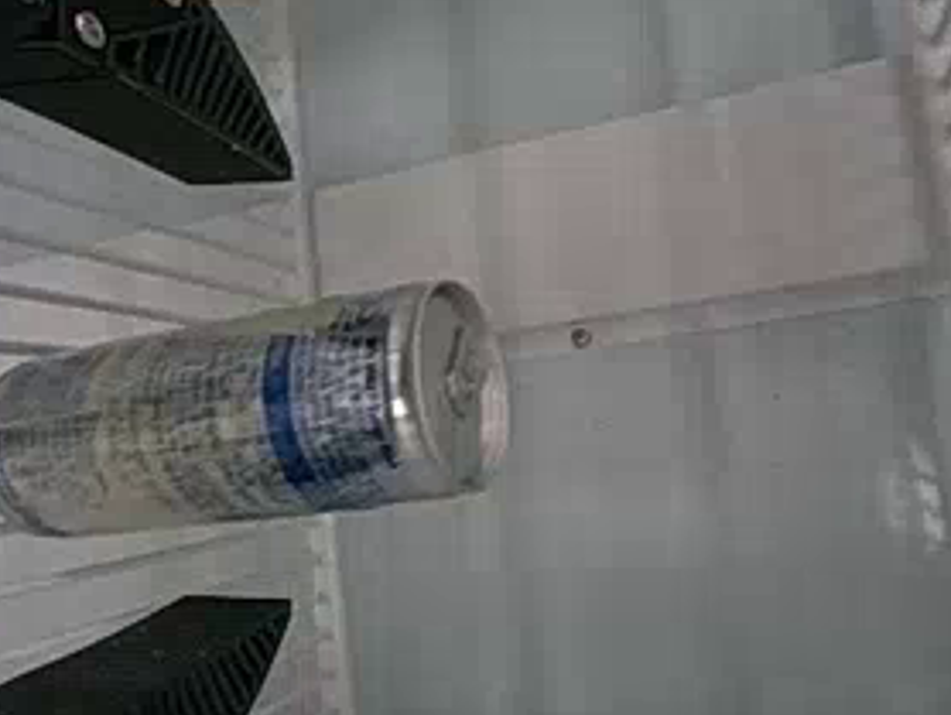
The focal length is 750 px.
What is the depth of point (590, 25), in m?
0.344
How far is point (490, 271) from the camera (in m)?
0.334
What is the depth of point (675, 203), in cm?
31.1
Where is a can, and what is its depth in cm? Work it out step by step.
Pixel: (189, 405)
Edges: (223, 318), (251, 518)
Apparent size = √((251 - 223)² + (518 - 318)²) = 202 px
Physical size ≈ 5.0 cm
Depth = focal length · physical size / apparent size = 750 · 5.0 / 202 = 18.6 cm
